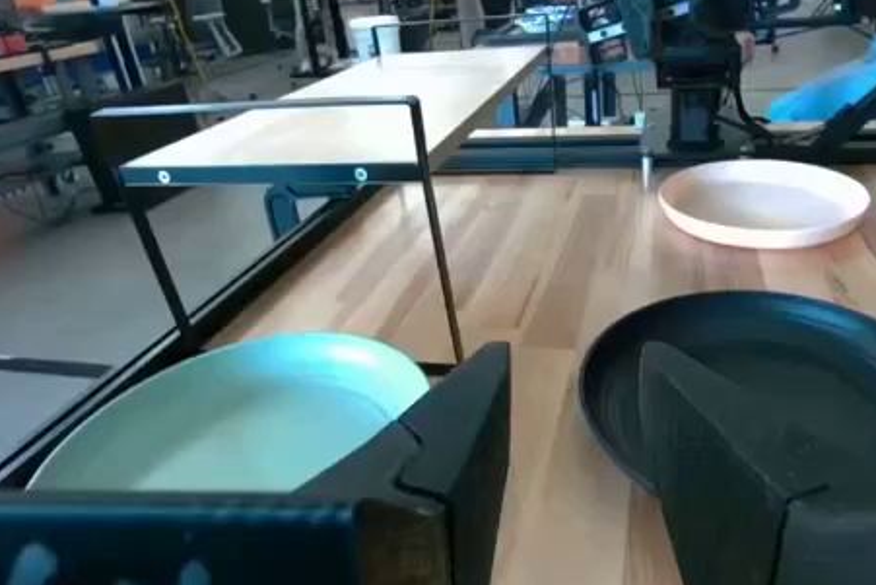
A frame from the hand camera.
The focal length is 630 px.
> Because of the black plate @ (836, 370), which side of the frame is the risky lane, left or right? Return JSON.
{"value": "right"}
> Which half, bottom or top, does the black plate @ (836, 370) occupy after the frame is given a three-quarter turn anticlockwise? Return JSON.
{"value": "bottom"}
